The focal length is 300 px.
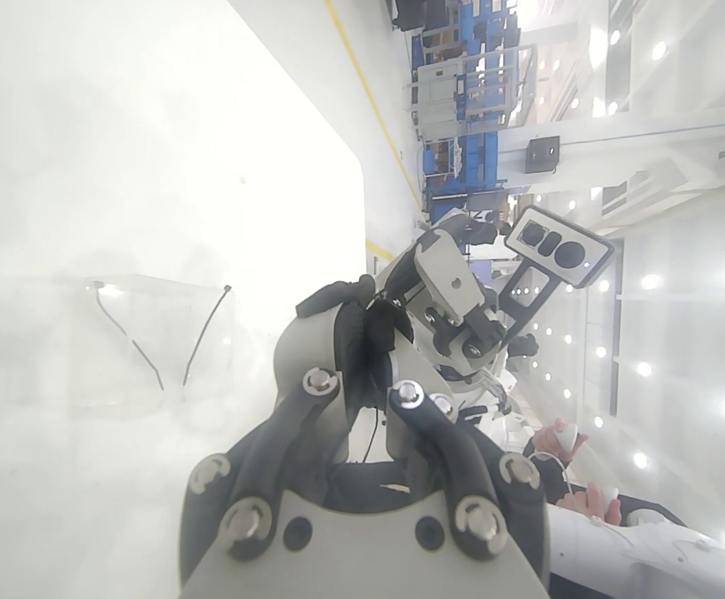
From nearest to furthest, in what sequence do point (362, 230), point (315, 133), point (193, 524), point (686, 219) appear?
point (193, 524), point (315, 133), point (362, 230), point (686, 219)

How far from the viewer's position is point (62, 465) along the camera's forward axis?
0.643 feet

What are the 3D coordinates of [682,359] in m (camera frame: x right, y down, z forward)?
(4.756, 0.894, 4.358)

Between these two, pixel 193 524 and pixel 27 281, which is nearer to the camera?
pixel 193 524

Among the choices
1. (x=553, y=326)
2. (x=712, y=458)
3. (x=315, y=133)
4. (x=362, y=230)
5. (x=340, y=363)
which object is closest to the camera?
(x=340, y=363)

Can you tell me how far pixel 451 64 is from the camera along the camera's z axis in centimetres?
462.9

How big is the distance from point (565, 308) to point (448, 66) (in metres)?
5.015

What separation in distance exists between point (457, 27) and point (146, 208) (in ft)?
19.753

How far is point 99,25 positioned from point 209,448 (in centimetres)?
35.2

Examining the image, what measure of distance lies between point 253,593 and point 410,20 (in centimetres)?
507.6

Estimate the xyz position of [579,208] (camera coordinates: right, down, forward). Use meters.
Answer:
(4.292, -1.774, 6.003)

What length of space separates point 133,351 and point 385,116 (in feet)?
12.658

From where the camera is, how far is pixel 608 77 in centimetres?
495.1

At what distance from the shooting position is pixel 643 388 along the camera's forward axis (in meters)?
4.878

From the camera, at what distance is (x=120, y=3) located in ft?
0.818

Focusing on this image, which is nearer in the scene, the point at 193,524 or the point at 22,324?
the point at 193,524

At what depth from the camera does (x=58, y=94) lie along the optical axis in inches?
8.24

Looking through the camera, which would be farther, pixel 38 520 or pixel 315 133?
pixel 315 133

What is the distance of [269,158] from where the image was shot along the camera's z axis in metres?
0.420

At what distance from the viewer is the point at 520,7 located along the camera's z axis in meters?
4.789

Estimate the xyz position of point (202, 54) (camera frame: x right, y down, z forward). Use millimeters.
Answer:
(-158, -242, 323)

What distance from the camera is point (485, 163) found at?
534.3 cm

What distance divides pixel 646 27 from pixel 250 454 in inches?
287.50
